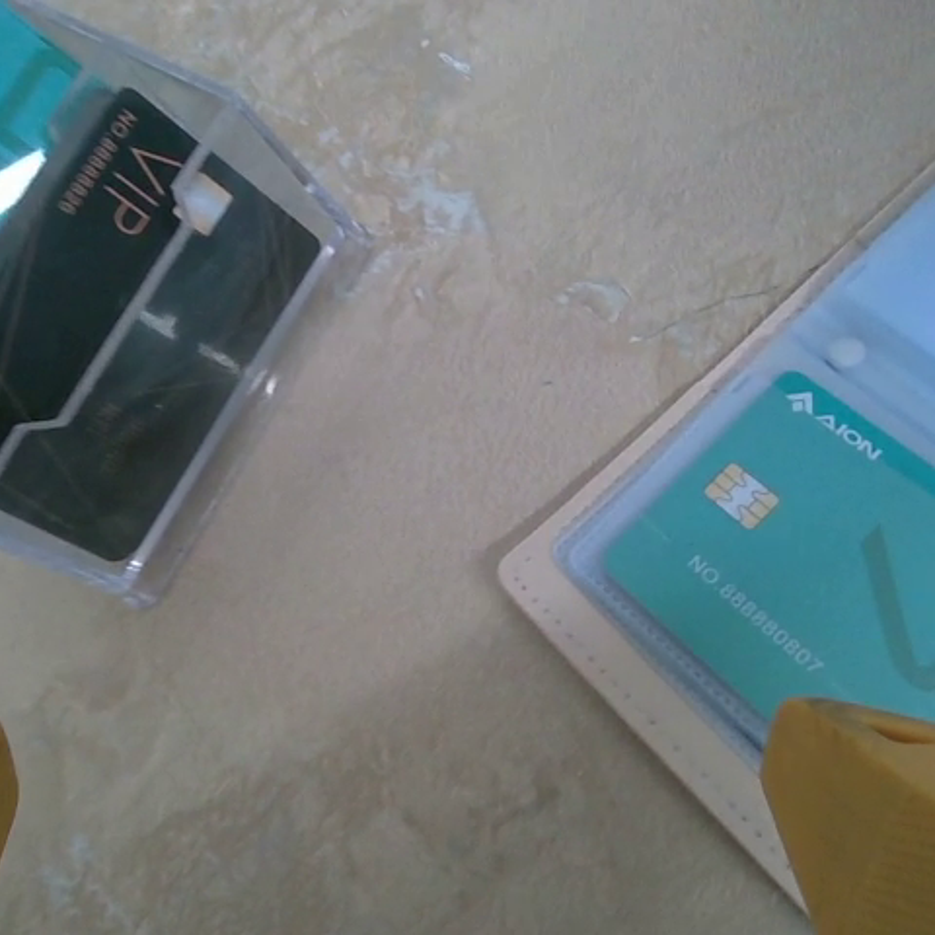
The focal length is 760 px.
1. Would lifting the black VIP card at <12, 349> straight up in the picture leave it on the left side of the image?
yes
2. If you pan a magnifier upward starting at the photo's bottom edge, which of the black VIP card at <12, 349> or the teal card at <813, 560> does it pass over first?
the teal card
3. With x increasing rightward in the image, would sorting the list [the teal card at <813, 560>, the black VIP card at <12, 349>] by descending x leave it unchanged?
yes
4. If you kept only the pixel columns with index above width / 2, would the teal card at <813, 560> still be visible?
yes
